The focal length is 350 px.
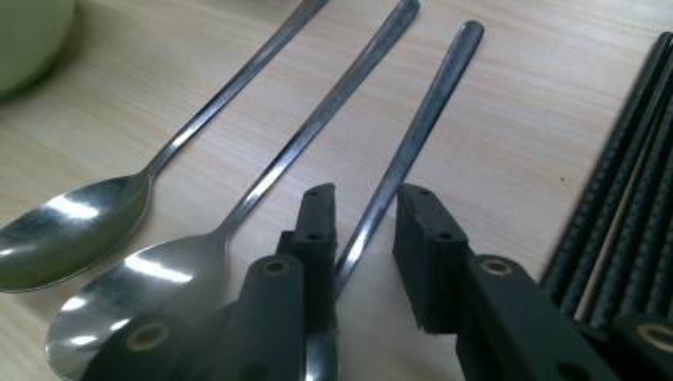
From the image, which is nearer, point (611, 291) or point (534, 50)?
point (611, 291)

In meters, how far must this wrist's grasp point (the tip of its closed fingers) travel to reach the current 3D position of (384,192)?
0.015

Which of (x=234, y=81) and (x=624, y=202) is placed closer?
(x=624, y=202)

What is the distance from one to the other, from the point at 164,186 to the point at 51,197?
0.146ft

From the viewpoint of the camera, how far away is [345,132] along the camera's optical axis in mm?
136

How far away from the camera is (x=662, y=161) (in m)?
0.120

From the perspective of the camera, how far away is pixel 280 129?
0.453 ft

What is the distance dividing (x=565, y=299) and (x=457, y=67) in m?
0.096

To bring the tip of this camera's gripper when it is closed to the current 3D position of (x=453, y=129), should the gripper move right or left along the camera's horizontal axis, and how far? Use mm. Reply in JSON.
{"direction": "right", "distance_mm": 37}

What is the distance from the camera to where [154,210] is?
127mm

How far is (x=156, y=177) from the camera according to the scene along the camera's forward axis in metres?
0.132

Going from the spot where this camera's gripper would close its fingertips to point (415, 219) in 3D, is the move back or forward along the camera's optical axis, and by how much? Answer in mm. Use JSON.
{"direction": "back", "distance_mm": 32}

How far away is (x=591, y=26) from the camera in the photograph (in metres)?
0.151

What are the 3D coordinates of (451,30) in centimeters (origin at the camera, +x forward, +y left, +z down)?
(15.5, -5.2, -7.1)

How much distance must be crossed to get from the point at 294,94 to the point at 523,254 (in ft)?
0.344

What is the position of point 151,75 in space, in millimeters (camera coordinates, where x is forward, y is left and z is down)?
(155, 83, -51)

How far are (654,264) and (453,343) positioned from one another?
0.222 feet

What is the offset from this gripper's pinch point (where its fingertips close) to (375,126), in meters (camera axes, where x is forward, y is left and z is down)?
(0.024, -0.007, -0.031)

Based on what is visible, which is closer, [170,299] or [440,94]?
[170,299]

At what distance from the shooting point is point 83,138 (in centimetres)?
14.2

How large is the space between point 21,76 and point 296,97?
12.0 cm

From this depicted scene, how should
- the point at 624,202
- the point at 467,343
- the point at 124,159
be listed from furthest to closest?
the point at 124,159 → the point at 624,202 → the point at 467,343

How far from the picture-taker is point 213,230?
12.2 centimetres

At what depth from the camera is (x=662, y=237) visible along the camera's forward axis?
0.109 m

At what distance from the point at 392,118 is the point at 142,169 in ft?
0.329

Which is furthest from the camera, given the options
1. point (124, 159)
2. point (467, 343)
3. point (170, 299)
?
point (124, 159)

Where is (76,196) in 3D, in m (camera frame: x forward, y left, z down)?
(0.122, 0.092, 0.002)
